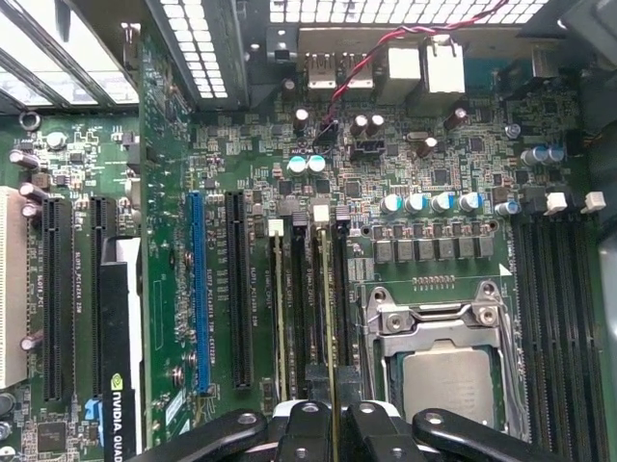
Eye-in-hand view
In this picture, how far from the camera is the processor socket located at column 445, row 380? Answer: 7.1 inches
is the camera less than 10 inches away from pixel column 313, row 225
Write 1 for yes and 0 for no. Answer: 1
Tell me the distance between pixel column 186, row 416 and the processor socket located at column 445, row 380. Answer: 4.6 inches
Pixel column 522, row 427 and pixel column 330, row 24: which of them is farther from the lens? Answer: Pixel column 522, row 427
